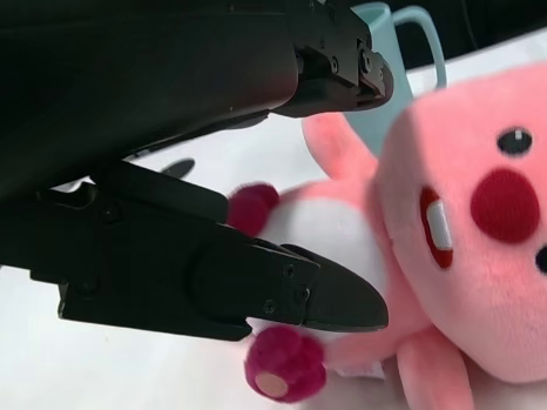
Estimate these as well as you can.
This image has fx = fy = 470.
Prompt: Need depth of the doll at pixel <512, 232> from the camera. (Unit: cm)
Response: The depth is 14.9 centimeters.

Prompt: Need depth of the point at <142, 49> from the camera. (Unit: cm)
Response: The depth is 7.0 centimeters.

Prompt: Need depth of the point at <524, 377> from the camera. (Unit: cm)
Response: The depth is 16.8 centimeters.

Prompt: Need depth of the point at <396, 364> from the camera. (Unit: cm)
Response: The depth is 22.4 centimeters.

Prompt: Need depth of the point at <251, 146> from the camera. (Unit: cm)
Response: The depth is 51.8 centimeters.

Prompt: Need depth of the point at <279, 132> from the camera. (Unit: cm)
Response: The depth is 51.3 centimeters.

